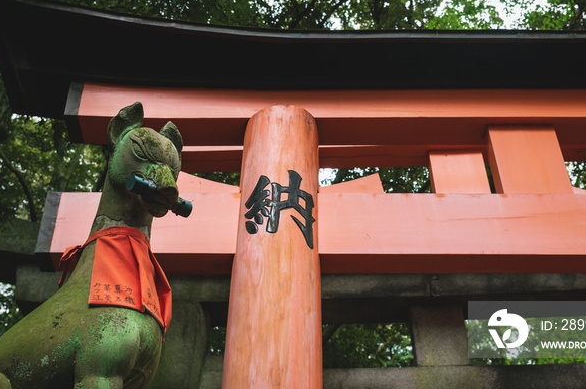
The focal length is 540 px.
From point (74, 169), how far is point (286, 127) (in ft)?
24.1

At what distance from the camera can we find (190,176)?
196 inches

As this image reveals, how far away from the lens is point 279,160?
351 centimetres

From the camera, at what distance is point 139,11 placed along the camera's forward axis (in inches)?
284

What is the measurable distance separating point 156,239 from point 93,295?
1327mm

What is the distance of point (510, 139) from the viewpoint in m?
3.94

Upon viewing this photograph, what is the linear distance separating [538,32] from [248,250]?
2.64 metres

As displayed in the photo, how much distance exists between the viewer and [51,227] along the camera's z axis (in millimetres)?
3466

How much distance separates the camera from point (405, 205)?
351 cm

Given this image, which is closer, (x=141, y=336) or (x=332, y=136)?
(x=141, y=336)

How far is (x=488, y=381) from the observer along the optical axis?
436 centimetres

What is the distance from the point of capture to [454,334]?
4.75 meters

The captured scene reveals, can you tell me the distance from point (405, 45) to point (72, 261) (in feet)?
9.02

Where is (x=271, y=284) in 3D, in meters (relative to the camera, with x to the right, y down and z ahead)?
(-0.12, 0.51, 3.02)

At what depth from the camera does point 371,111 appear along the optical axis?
3.98 meters

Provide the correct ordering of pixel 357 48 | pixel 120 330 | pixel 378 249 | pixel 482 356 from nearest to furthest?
pixel 120 330
pixel 378 249
pixel 357 48
pixel 482 356

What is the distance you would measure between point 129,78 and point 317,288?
85.3 inches

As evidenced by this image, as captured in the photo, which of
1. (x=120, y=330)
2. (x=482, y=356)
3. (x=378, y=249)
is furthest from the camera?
(x=482, y=356)

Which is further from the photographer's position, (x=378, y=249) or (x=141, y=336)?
(x=378, y=249)

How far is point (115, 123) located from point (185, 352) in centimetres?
255

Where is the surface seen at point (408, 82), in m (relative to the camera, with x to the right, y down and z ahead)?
(0.89, -0.86, 4.10)

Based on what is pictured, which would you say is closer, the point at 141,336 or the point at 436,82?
the point at 141,336

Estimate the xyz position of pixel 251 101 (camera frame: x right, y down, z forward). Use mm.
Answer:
(-313, -704, 4035)
